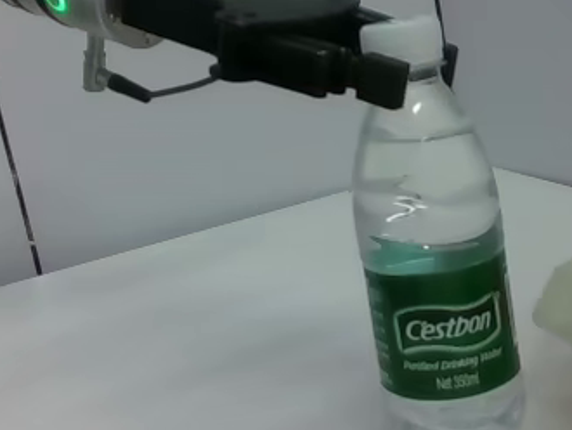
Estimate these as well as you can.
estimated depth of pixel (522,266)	27 in.
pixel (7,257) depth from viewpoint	35 in.
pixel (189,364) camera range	25 in.
